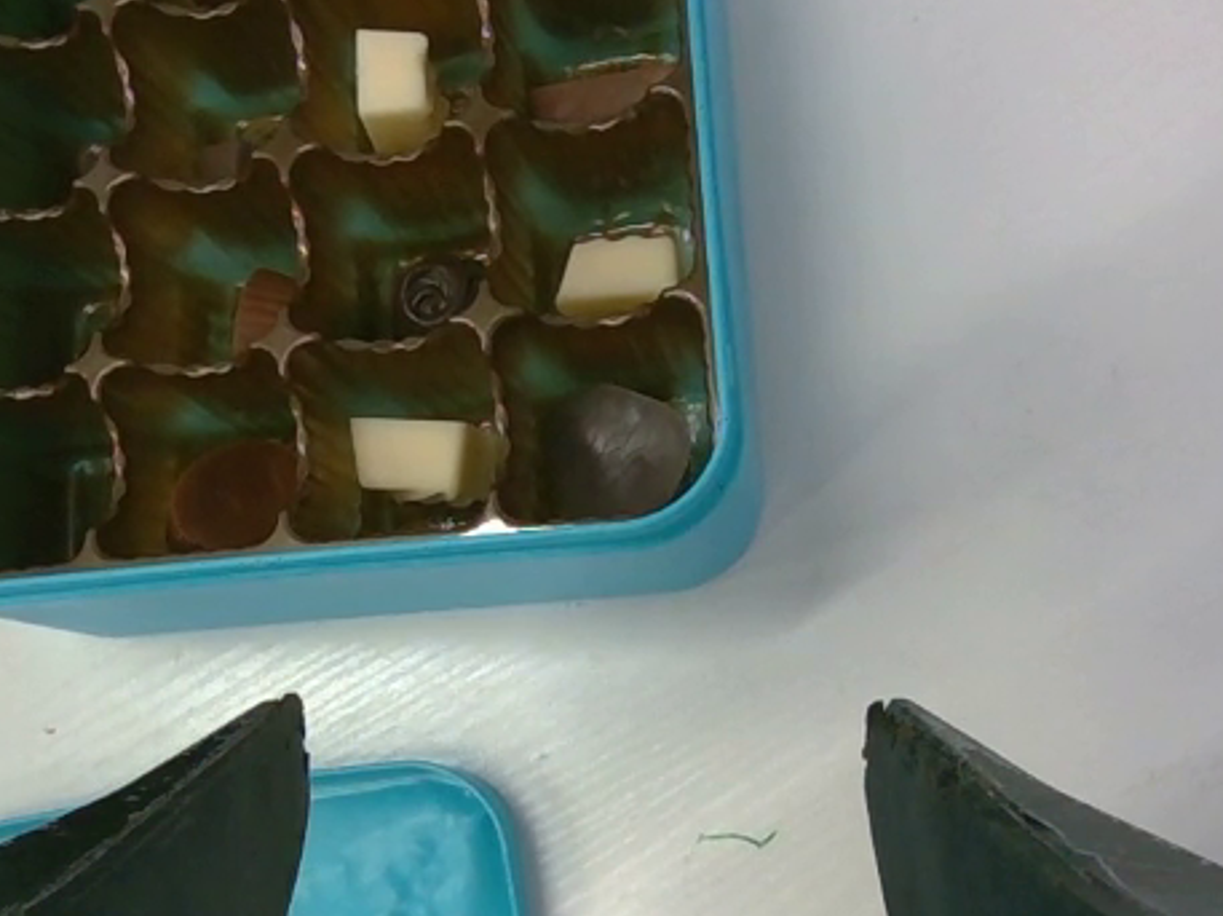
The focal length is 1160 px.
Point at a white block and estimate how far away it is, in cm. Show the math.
Location: (397, 100)
Edge pixels: (398, 33), (398, 154)
Span in the image = 154 - 33 = 121 px
Actual span ≈ 2.6 cm
Distance from the camera = focal length · actual span / span in the image = 1160 · 2.6 / 121 = 24.9 cm
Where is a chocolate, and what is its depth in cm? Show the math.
Location: (234, 488)
Edge pixels: (172, 496), (293, 496)
Span in the image = 293 - 172 = 121 px
Actual span ≈ 2.6 cm
Distance from the camera = focal length · actual span / span in the image = 1160 · 2.6 / 121 = 24.9 cm
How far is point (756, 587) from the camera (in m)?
0.26
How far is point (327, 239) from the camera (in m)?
0.26
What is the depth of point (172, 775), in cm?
11.2
